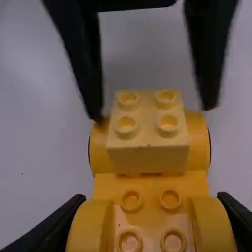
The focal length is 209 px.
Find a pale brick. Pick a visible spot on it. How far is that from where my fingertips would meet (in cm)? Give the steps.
Where the fingertips would meet: pixel (153, 206), depth: about 9.5 cm
Pale brick: pixel (149, 154), depth: about 8.1 cm
Ahead = object depth - fingertip depth = 8.1 - 9.5 = -1.4 cm
Right of the fingertips: about -0.2 cm
Down from the fingertips: about -2.5 cm
Straight-line distance = sqrt(ahead^2 + right^2 + down^2) = sqrt((-1.4)^2 + (-0.2)^2 + (-2.5)^2) = 2.9 cm
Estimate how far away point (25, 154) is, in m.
0.129
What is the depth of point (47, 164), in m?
0.124
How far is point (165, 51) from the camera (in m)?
0.200
